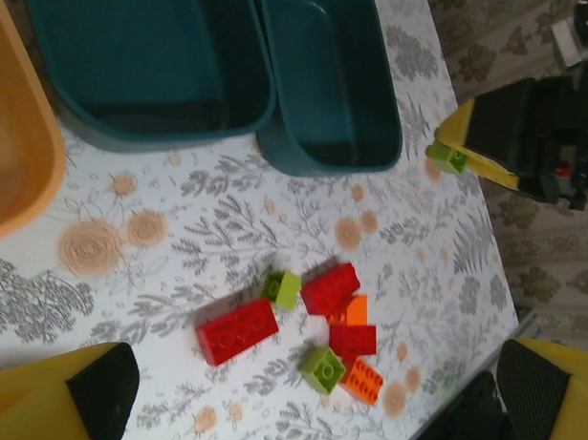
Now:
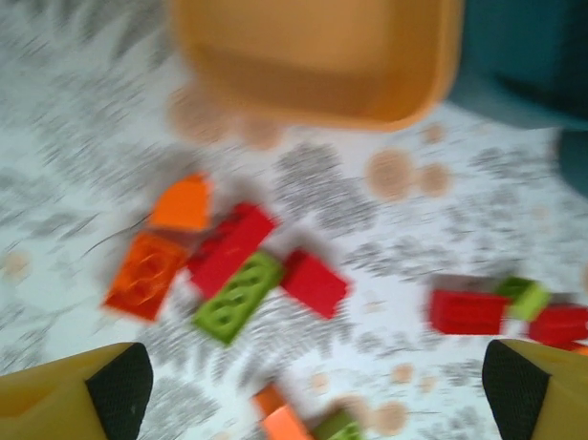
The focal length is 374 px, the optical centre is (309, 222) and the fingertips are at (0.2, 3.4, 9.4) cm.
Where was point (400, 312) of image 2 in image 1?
[170, 368]
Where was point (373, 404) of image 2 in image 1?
out of view
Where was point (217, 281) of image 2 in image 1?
out of view
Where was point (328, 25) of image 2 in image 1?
out of view
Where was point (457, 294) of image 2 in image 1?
[222, 319]
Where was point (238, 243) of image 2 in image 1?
out of view
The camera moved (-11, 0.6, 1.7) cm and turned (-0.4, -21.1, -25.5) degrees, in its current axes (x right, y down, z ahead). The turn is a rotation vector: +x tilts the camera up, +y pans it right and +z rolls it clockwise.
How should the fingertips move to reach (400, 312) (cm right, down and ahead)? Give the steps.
In image 1: (170, 368)
Lens distortion: small
Without the rotation = (170, 368) rotated by (0.4, 21.1, 25.5) degrees = (266, 314)
Shift in x = 266 − 400 = -134 px
Pixels from centre = 266 − 309 = -43 px
Depth = (focal length × move right − pixels from centre × move ahead) ÷ shift = (374 × (-11) − (-43) × 1.7) ÷ (-134) = (-4114 − (-73.1)) ÷ (-134) = -4040.9 ÷ (-134) = 30.2 cm
Right of the camera = (x − centre x) × depth ÷ focal length = (400 − 309) × 30.2 ÷ 374 = 7.3 cm
Down from the camera = (y − centre y) × depth ÷ focal length = (312 − 222) × 30.2 ÷ 374 = 7.3 cm
Offset = (right, down, depth) − fingertips = (7.3, 7.3, 30.2) − (0.2, 3.4, 9.4) = (7.1, 3.9, 20.8) cm
Is that point where the fingertips would close? no
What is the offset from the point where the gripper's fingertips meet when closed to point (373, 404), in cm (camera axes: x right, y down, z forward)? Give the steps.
In image 1: out of view, so can't triangulate
Depth by eye ≈ 29.7 cm
Right of the camera = (x − centre x) × depth ÷ focal length = (373 − 309) × 29.7 ÷ 374 = 5.1 cm
Down from the camera = (y − centre y) × depth ÷ focal length = (404 − 222) × 29.7 ÷ 374 = 14.5 cm
Offset = (right, down, depth) − fingertips = (5.1, 14.5, 29.7) − (0.2, 3.4, 9.4) = (4.9, 11.1, 20.3) cm
Is that point where the fingertips would close? no
